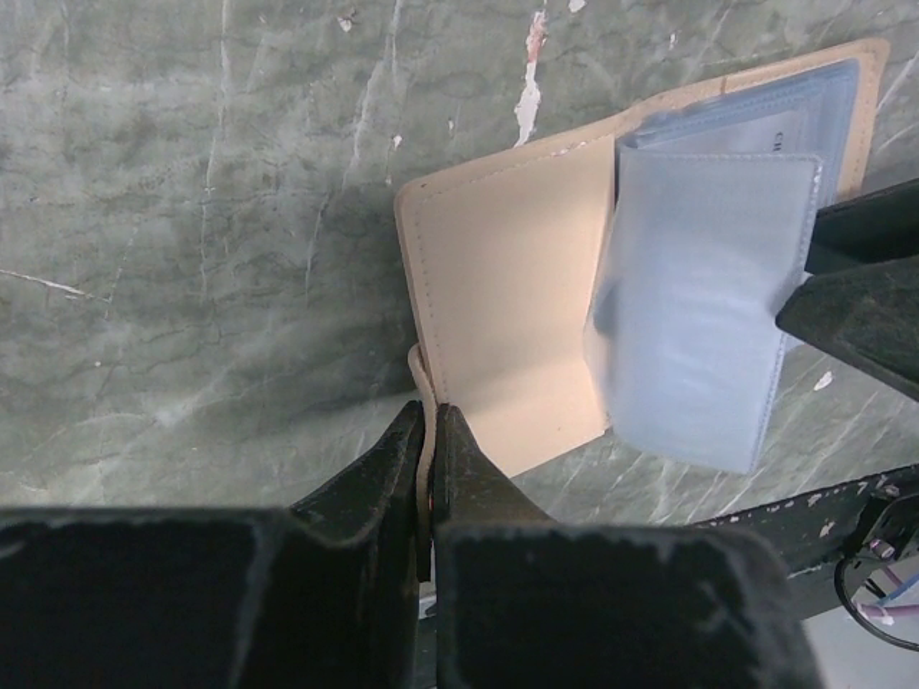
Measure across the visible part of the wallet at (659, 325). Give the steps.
Actual size ≈ 10.0 cm
Edges: (639, 102), (672, 458)
Size in the image = sqrt((672 - 639)^2 + (458 - 102)^2) = 358 px
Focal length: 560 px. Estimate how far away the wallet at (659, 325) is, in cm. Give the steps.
Depth = focal length * actual size / size in the image = 560 * 10.0 / 358 = 15.6 cm
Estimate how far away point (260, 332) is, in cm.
13.7
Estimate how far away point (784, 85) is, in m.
0.156
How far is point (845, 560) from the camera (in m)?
0.345
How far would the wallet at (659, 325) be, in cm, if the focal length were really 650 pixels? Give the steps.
Depth = focal length * actual size / size in the image = 650 * 10.0 / 358 = 18.2 cm
